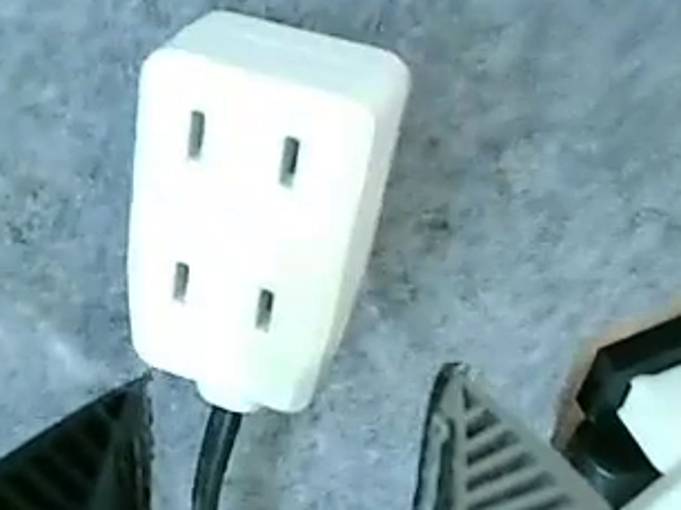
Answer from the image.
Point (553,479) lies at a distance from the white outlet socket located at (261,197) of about 4.7 centimeters.
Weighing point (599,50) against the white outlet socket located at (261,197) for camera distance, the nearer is the white outlet socket located at (261,197).
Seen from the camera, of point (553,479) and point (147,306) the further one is point (147,306).
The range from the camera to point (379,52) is 13.1 centimeters.
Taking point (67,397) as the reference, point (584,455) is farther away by 3.1 centimeters.
